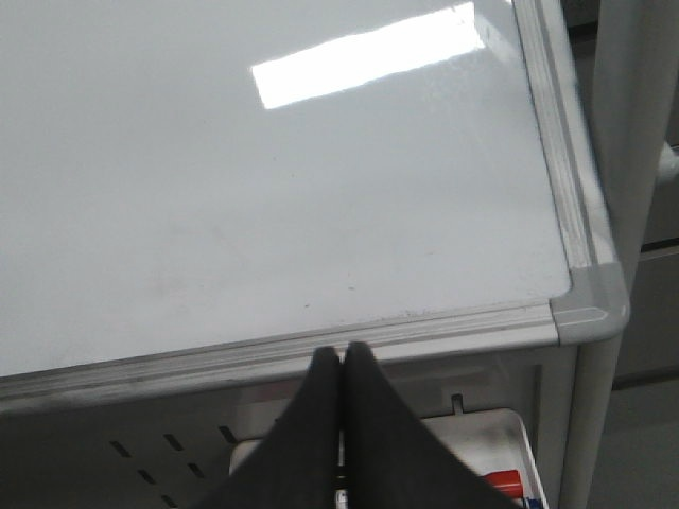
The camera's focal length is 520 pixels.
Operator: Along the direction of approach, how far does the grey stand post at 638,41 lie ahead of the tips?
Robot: 0.092 meters
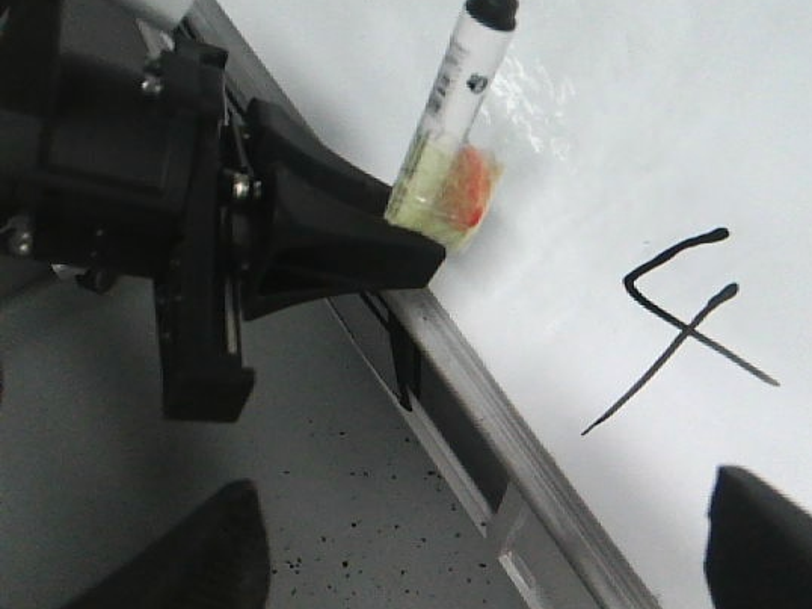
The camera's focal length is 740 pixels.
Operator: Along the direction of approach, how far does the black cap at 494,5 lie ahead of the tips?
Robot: 0.118 meters
